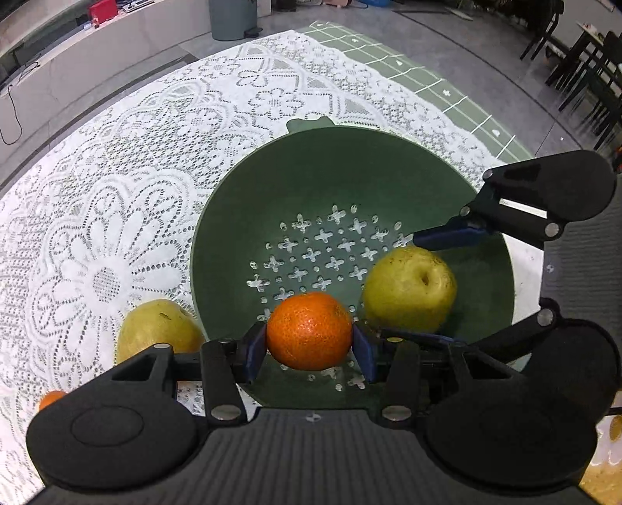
The orange mandarin at (309,329) measures 4 centimetres across.
Of the two, the green perforated colander at (349,155) and the grey bin at (232,16), the farther is the grey bin.
From the grey bin at (232,16) to the yellow-green pear at (409,289) it is 154 centimetres.
